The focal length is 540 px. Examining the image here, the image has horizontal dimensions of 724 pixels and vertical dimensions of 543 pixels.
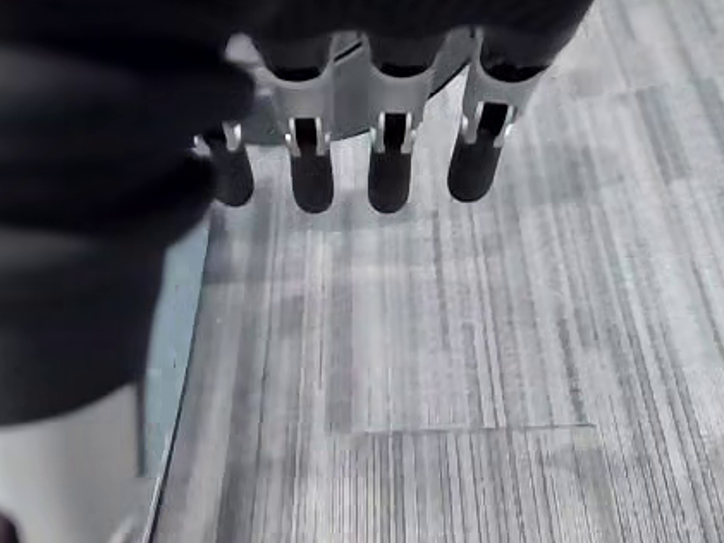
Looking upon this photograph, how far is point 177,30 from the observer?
5.7cm

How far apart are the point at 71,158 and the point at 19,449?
0.040 meters

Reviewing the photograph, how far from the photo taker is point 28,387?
0.219 ft

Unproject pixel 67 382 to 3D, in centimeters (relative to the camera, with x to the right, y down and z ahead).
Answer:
(-3.7, 1.4, 6.9)

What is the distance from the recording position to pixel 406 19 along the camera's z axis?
7.8 cm

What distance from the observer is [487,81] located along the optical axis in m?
0.127

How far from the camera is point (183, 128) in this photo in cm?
6.4

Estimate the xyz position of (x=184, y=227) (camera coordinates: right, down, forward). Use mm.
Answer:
(-23, -6, 72)

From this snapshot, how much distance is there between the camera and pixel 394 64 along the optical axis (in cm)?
13.6

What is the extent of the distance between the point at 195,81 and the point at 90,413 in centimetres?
4.6

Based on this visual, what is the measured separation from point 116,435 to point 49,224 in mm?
35

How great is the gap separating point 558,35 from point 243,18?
52 mm

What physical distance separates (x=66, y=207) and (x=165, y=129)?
0.013 m

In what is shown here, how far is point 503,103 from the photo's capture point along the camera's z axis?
13.3cm

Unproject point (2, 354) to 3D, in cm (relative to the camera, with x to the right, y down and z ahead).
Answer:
(-4.1, 1.0, 6.3)

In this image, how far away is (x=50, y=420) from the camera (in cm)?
7.1

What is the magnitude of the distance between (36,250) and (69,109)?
0.051ft

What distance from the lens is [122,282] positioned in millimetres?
67
